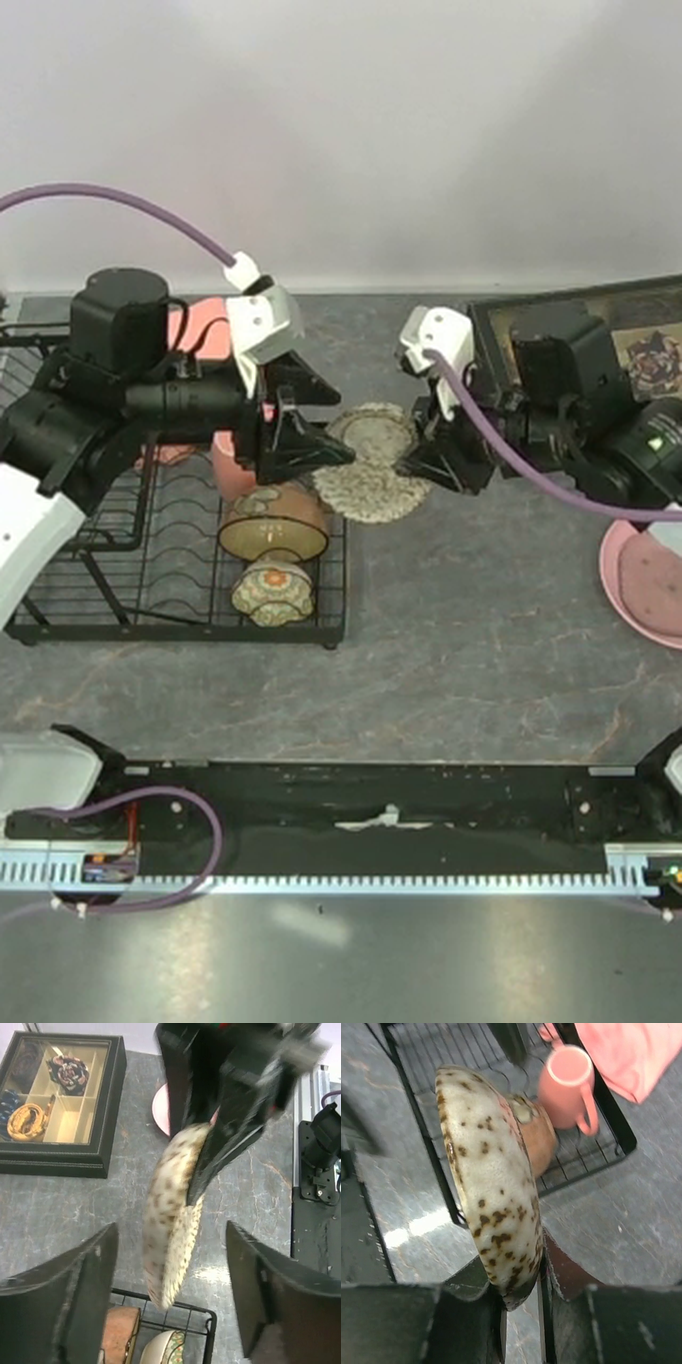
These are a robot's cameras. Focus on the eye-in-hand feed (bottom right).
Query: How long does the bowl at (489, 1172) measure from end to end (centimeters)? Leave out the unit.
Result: 7.4
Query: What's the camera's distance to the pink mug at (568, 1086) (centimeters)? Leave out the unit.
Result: 35.2
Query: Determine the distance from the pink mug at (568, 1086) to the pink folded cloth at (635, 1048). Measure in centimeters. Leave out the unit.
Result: 21.8
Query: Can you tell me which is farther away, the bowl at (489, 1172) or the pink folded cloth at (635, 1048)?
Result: pink folded cloth
